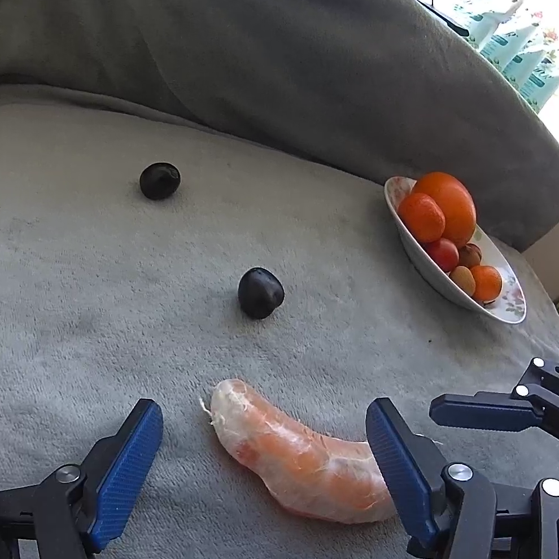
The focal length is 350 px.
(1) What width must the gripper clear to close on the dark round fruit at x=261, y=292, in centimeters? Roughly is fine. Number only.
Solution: 2
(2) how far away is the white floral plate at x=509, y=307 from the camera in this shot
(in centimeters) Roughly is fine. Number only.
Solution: 26
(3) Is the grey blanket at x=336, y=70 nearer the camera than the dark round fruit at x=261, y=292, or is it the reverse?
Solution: dark round fruit
